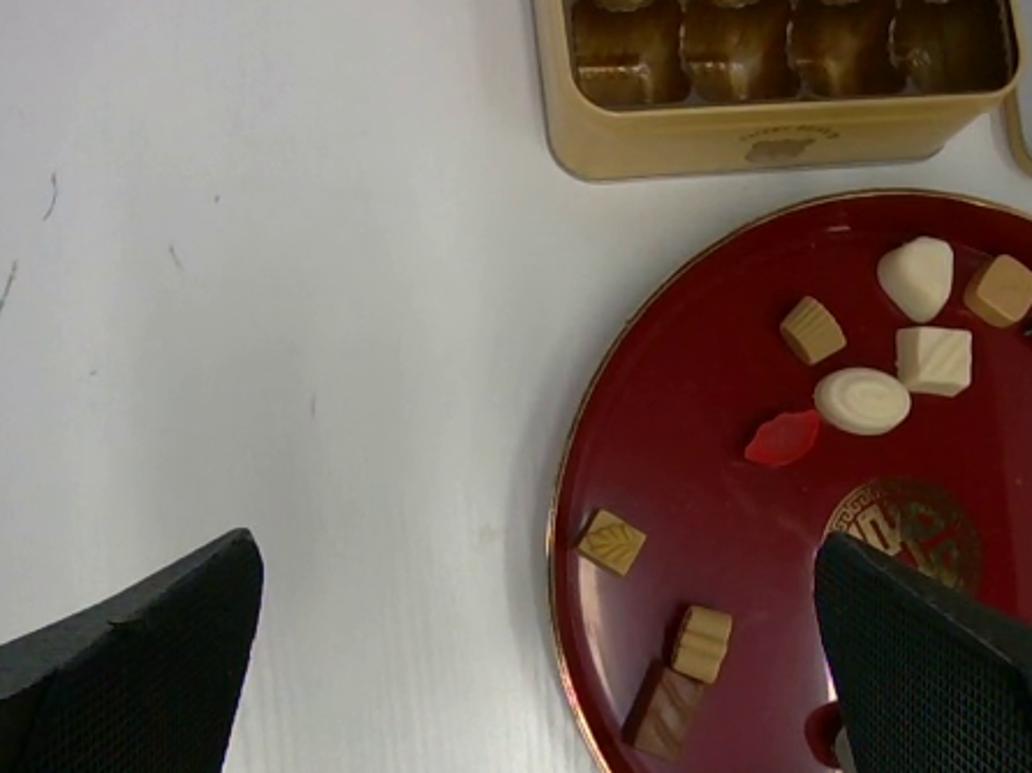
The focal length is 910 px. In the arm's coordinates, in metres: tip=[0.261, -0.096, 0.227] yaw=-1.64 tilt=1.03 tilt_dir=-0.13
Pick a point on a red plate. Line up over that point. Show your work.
Red plate: at (591, 436)
Going straight down, the gripper lands at: (486, 580)
Error right in the image ≈ 0.040 m
Error up in the image ≈ 0.056 m
Image right, in the arm's axes = (cos(yaw), sin(yaw)) = (cos(-1.64), sin(-1.64)) = (-0.069, -0.998)
Image up, in the arm's axes = (-sin(yaw), cos(yaw)) = (0.998, -0.069)
Move = error right × image right + error up × image up = 0.040 × (-0.069, -0.998) + 0.056 × (0.998, -0.069) = (0.053, -0.044) m
New position = tip + move = (0.261, -0.096) + (0.053, -0.044) = (0.314, -0.140) m
Distance to move = √(0.053² + (-0.044)²) = 0.069 m
Lined up already (within 0.02 m)? 0.069 ≥ 0.02, so no
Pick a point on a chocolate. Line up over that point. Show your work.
Chocolate: at (864, 396)
Going straight down, the gripper lands at: (486, 580)
Error right in the image ≈ 0.151 m
Error up in the image ≈ 0.073 m
Image right, in the arm's axes = (cos(yaw), sin(yaw)) = (cos(-1.64), sin(-1.64)) = (-0.069, -0.998)
Image up, in the arm's axes = (-sin(yaw), cos(yaw)) = (0.998, -0.069)
Move = error right × image right + error up × image up = 0.151 × (-0.069, -0.998) + 0.073 × (0.998, -0.069) = (0.062, -0.156) m
New position = tip + move = (0.261, -0.096) + (0.062, -0.156) = (0.323, -0.252) m
Distance to move = √(0.062² + (-0.156)²) = 0.168 m
Lined up already (within 0.02 m)? 0.168 ≥ 0.02, so no
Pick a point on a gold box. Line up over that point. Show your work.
Gold box: at (741, 135)
Going straight down, the gripper lands at: (486, 580)
Error right in the image ≈ 0.096 m
Error up in the image ≈ 0.169 m
Image right, in the arm's axes = (cos(yaw), sin(yaw)) = (cos(-1.64), sin(-1.64)) = (-0.069, -0.998)
Image up, in the arm's axes = (-sin(yaw), cos(yaw)) = (0.998, -0.069)
Move = error right × image right + error up × image up = 0.096 × (-0.069, -0.998) + 0.169 × (0.998, -0.069) = (0.162, -0.107) m
New position = tip + move = (0.261, -0.096) + (0.162, -0.107) = (0.423, -0.203) m
Distance to move = √(0.162² + (-0.107)²) = 0.194 m
Lined up already (within 0.02 m)? 0.194 ≥ 0.02, so no
